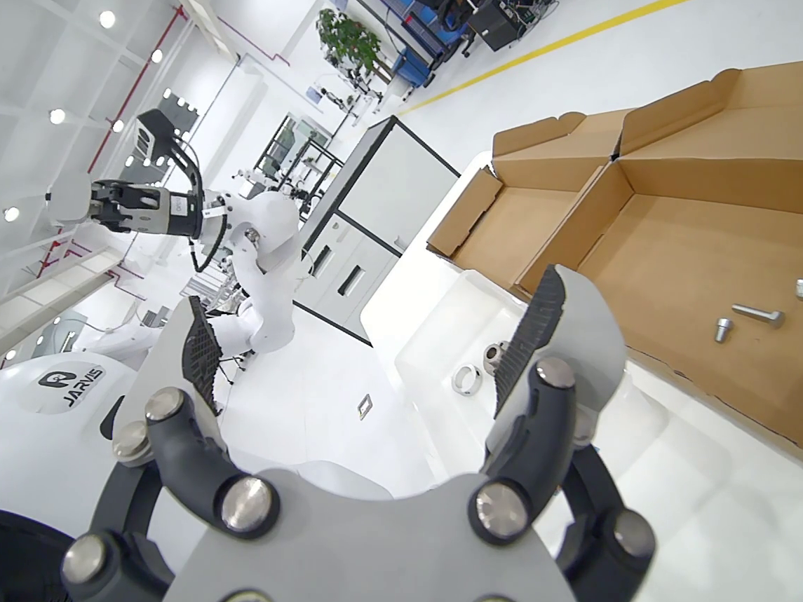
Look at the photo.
Q: To drag the small silver bolt seen at (84, 558) toward the middle of the image, which side of it do you hold, left or right?
a: right
b: left
A: a
Q: If both were moved onto an empty tray, which would take up more of its surface, the small silver bolt seen at (84, 558) or the green plant?
a: the green plant
b: the small silver bolt
A: a
Q: After exchanging the positions of the small silver bolt seen at (84, 558) and the green plant, would the camera see the green plant as the nearer of the two?
a: yes
b: no
A: a
Q: If someone wrongly assumed the green plant and the small silver bolt seen at (84, 558) were equally far from the camera, would they overestimate or underestimate how big the green plant is compared with the small silver bolt seen at (84, 558)?
a: overestimate
b: underestimate
A: b
